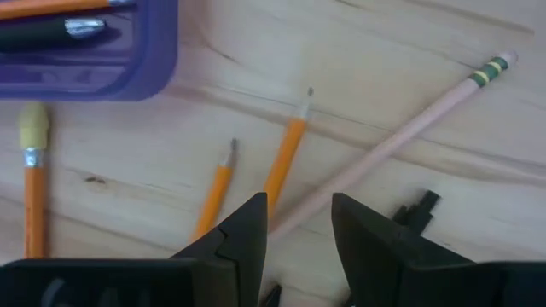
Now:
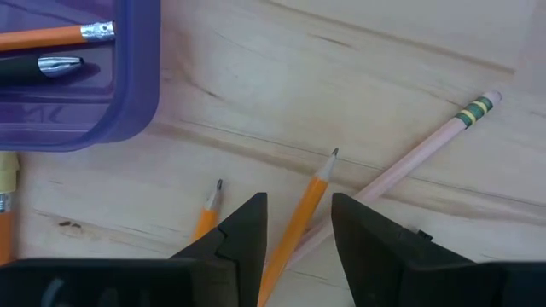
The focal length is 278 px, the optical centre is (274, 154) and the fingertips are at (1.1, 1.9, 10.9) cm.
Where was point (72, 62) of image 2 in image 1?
[96, 25]
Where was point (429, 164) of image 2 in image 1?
[439, 125]
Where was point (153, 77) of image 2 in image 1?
[170, 39]
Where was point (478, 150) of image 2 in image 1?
[490, 112]
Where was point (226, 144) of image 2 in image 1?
[240, 105]
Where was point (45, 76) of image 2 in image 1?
[72, 38]
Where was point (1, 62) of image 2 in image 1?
[31, 25]
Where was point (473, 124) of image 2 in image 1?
[487, 85]
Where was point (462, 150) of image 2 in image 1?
[474, 112]
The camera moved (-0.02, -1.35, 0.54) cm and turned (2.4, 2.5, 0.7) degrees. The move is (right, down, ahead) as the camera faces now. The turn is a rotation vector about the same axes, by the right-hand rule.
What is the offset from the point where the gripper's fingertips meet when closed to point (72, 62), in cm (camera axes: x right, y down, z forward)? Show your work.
In image 1: (96, 25)
Lens distortion: small
Corrected for the turn = (96, 25) rotated by (-2.4, -2.5, -0.7) degrees = (80, 38)
Parallax in y = 38 - 62 = -24 px
Pixels from centre = 38 - 154 = -116 px
Depth = (focal length * move down - pixels from centre * move ahead) / parallax = (278 * (-1.35) - (-116) * 0.54) / (-24) = (-375.3 - (-62.64)) / (-24) = -312.66 / (-24) = 13.0 cm
Right of the camera ~ -9.6 cm
Down from the camera ~ -4.4 cm
Offset = (right, down, depth) - fingertips = (-9.6, -4.4, 13.0) - (1.1, 1.9, 10.9) = (-10.7, -6.3, 2.1) cm
Between the fingers? no
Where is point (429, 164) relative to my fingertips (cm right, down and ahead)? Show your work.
In image 1: (439, 125)
Lens distortion: small
Corrected for the turn = (439, 125) rotated by (-2.4, -2.5, -0.7) degrees = (422, 135)
Parallax in y = 135 - 164 = -29 px
Pixels from centre = 135 - 154 = -19 px
Depth = (focal length * move down - pixels from centre * move ahead) / parallax = (278 * (-1.35) - (-19) * 0.54) / (-29) = (-375.3 - (-10.26)) / (-29) = -365.04 / (-29) = 12.6 cm
Right of the camera = (x - centre x) * depth / focal length = (429 - 274) * 12.6 / 278 = 7.0 cm
Down from the camera = (y - centre y) * depth / focal length = (164 - 154) * 12.6 / 278 = 0.5 cm
Offset = (right, down, depth) - fingertips = (7.0, 0.5, 12.6) - (1.1, 1.9, 10.9) = (5.9, -1.4, 1.7) cm
Between the fingers? no
